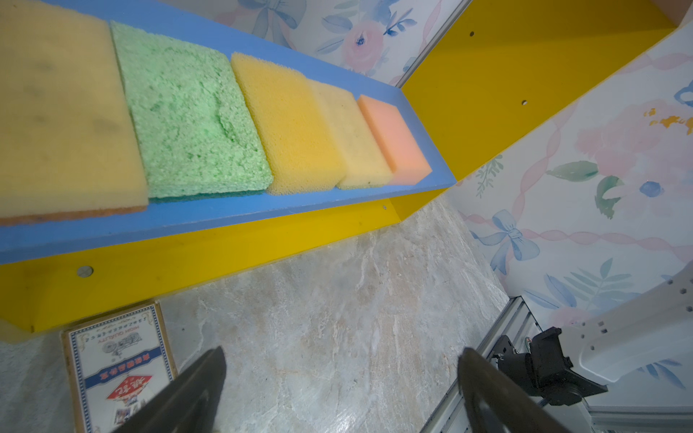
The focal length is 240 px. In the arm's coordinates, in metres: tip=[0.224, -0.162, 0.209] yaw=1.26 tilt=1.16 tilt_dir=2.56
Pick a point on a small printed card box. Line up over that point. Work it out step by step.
Small printed card box: at (116, 367)
Where the gripper would land: (226, 390)
Gap right in the picture ~ -0.089 m
Gap up in the picture ~ 0.011 m
Picture right, in the arm's axes = (cos(yaw), sin(yaw)) = (cos(1.26), sin(1.26)) = (0.306, 0.952)
Picture up, in the arm's axes = (-sin(yaw), cos(yaw)) = (-0.952, 0.306)
Move = gap right * picture right + gap up * picture up = -0.089 * (0.306, 0.952) + 0.011 * (-0.952, 0.306) = (-0.038, -0.081) m
Goal = tip + move = (0.224, -0.162) + (-0.038, -0.081) = (0.186, -0.243) m
Length of the move = sqrt((-0.038)**2 + (-0.081)**2) = 0.089 m
Lined up before moving (within 0.02 m)? 0.089 >= 0.02, so no
